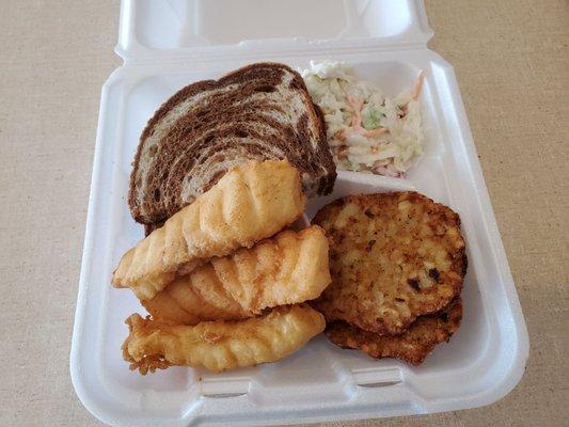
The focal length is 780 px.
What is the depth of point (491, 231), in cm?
43.2
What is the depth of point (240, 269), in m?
0.40
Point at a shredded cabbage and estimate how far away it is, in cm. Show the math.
Position in the image: (366, 121)
Opposite edges: (309, 68), (413, 163)
Size in the image = √((413 − 309)² + (163 − 68)²) = 141 px
True size ≈ 8.8 cm
Distance = focal length × true size / size in the image = 780 × 8.8 / 141 = 48.7 cm
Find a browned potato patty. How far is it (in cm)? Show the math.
Position in the image: (390, 259)
Opposite edges: (314, 303), (459, 223)
Size in the image = √((459 − 314)² + (303 − 223)²) = 166 px
True size ≈ 9.1 cm
Distance = focal length × true size / size in the image = 780 × 9.1 / 166 = 42.8 cm
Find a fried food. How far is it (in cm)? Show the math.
Position in the image: (221, 339)
Opposite edges: (123, 350), (323, 327)
Size in the image = √((323 − 123)² + (350 − 327)²) = 201 px
True size ≈ 10.3 cm
Distance = focal length × true size / size in the image = 780 × 10.3 / 201 = 40.0 cm
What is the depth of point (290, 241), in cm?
39.9
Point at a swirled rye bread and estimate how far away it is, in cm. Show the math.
Position in the image: (226, 138)
Opposite edges: (130, 176), (316, 108)
Size in the image = √((316 − 130)² + (176 − 108)²) = 198 px
True size ≈ 11.8 cm
Distance = focal length × true size / size in the image = 780 × 11.8 / 198 = 46.5 cm
